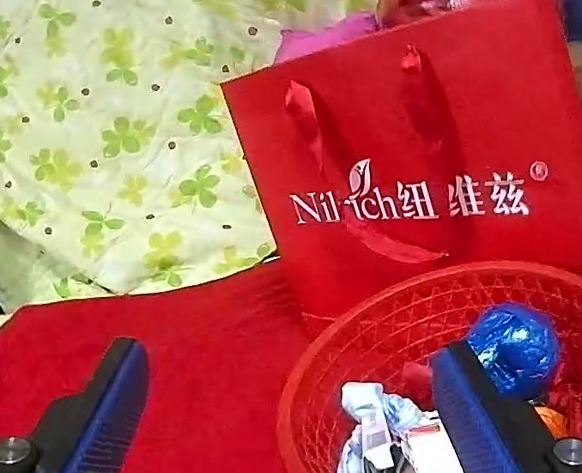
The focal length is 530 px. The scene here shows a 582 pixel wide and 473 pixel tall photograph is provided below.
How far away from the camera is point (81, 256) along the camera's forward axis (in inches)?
44.62

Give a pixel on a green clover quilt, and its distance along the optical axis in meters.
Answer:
[139,10], 1.141 meters

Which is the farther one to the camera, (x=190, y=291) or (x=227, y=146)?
(x=227, y=146)

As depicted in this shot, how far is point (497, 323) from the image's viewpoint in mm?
328

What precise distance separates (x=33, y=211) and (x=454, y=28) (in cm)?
108.6

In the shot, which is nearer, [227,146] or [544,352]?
[544,352]

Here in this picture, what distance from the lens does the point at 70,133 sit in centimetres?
120.1

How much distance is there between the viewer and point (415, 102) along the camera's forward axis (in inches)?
15.87

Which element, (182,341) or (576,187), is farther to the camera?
(182,341)

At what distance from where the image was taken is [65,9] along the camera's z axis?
1.135 metres

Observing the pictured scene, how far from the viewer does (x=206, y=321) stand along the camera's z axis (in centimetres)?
85.3

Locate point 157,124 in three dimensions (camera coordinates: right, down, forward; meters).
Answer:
(-0.318, -0.265, 1.209)

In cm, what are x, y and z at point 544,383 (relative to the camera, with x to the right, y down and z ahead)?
(16.7, 9.9, 31.1)

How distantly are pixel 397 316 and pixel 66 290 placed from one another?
1042 mm

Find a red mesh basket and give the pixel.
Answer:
[363, 337]

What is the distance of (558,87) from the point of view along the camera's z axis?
33.7 cm

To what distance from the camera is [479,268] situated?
404mm

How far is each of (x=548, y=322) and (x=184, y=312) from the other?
2.297 feet

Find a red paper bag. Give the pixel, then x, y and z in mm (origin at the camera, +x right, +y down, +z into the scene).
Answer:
(415, 172), at (109, -55, 453)

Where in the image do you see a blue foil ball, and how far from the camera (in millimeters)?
(521,345), 311 millimeters

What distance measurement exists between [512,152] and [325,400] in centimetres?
23.8
